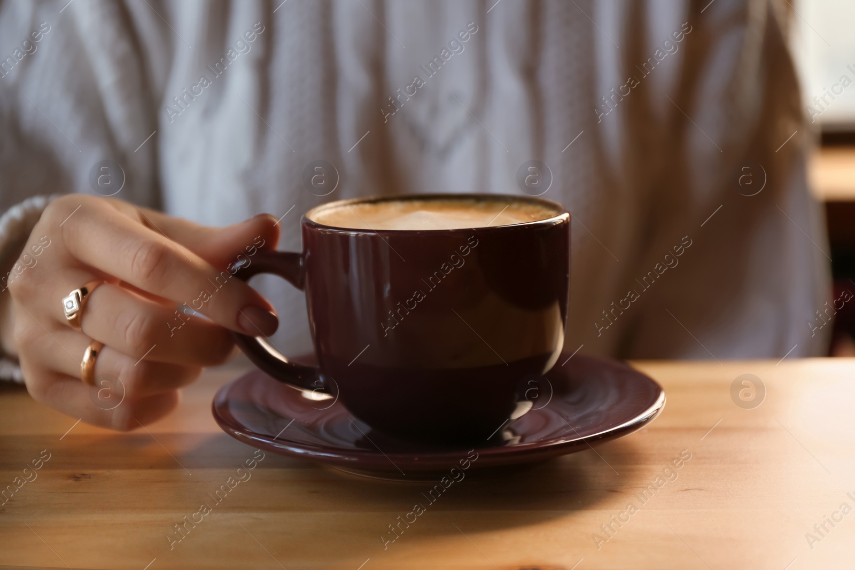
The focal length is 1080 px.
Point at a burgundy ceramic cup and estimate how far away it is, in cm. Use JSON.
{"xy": [427, 317], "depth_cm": 35.9}
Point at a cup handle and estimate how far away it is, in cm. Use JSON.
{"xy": [263, 343], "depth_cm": 40.8}
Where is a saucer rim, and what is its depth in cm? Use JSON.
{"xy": [437, 455], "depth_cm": 34.2}
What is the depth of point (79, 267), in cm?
43.2
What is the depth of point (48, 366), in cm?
43.0
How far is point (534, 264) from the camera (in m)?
0.367
